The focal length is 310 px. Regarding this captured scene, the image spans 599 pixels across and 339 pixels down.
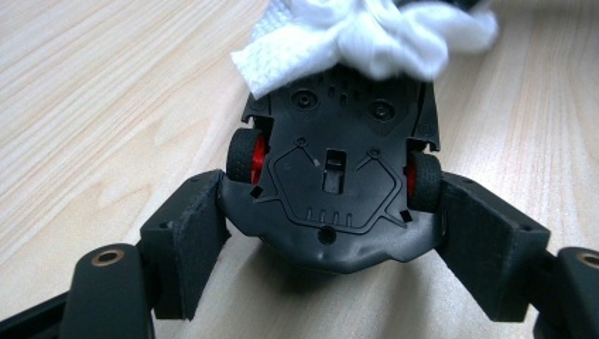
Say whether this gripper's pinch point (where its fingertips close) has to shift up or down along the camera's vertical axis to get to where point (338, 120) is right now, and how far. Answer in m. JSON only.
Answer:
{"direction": "up", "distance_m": 0.022}

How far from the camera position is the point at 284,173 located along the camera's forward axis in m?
0.084

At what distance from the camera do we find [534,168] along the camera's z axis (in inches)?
5.11

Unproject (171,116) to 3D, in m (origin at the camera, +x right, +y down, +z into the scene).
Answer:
(-0.065, -0.027, 0.155)

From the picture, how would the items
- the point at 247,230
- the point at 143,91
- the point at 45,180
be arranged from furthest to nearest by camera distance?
the point at 143,91 > the point at 45,180 > the point at 247,230

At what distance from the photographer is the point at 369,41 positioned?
9.4 centimetres

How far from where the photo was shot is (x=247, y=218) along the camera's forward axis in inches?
3.18

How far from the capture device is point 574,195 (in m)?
0.123

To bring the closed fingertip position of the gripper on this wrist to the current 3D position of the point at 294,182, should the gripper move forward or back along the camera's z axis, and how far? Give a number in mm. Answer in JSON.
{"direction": "back", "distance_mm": 30}

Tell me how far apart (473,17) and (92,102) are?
0.598ft

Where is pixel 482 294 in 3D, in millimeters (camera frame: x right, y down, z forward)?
(43, 29, 71)

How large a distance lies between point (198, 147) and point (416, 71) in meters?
0.100

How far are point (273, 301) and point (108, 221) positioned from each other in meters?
0.077

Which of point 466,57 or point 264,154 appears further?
point 466,57

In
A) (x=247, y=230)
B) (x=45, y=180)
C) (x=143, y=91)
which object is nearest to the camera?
(x=247, y=230)

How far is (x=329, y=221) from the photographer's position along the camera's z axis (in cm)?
7.8

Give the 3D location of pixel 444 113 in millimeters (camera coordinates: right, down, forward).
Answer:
(70, -27, 148)

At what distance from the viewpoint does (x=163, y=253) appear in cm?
6.4

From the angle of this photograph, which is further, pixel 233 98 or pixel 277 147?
pixel 233 98

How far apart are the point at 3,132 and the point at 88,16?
0.327ft

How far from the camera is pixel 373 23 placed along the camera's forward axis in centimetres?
9.8

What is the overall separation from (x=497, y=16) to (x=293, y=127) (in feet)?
0.575

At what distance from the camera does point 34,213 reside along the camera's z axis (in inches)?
5.12

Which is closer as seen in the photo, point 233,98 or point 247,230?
point 247,230

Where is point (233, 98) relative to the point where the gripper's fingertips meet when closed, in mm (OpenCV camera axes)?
(-44, -45, 46)

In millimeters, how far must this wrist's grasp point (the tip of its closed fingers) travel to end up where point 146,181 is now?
81

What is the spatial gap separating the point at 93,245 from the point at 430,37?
5.77 inches
